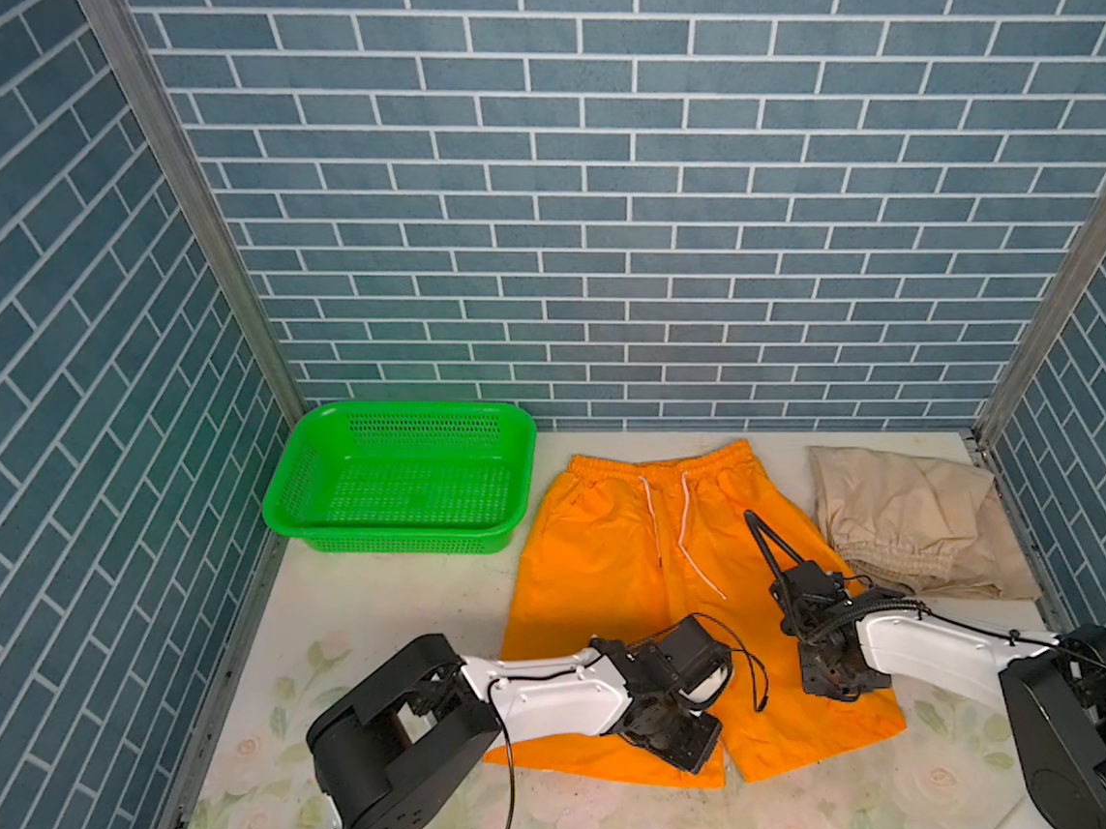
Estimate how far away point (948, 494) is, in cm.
109.5
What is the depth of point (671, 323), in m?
1.12
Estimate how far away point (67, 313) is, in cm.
73.5
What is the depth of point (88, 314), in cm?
76.0
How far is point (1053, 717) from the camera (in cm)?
47.8
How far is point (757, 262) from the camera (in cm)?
102.8
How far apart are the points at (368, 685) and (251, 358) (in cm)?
81.3
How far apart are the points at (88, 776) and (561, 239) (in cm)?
85.2
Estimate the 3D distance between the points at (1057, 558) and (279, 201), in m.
1.24
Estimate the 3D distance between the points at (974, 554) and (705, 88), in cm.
75.1
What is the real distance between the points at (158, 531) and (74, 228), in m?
0.35
